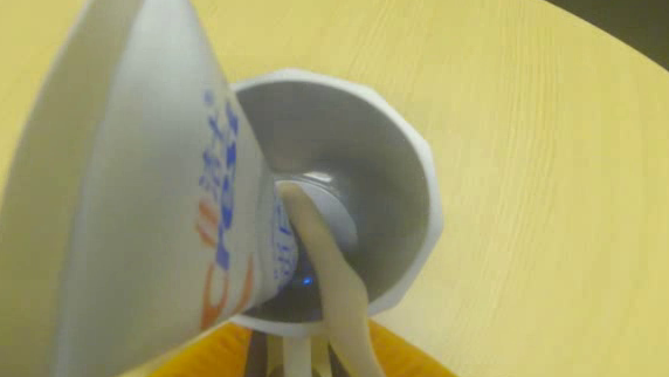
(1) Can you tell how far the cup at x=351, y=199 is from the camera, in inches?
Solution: approx. 7.0 in
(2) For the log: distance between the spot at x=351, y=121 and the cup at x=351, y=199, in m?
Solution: approx. 0.056 m
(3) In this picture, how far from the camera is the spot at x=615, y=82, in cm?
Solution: approx. 27.1 cm
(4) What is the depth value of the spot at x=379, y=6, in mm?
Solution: approx. 268 mm
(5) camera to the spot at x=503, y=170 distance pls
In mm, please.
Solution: approx. 229 mm
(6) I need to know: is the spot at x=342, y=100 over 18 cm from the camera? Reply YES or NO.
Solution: NO
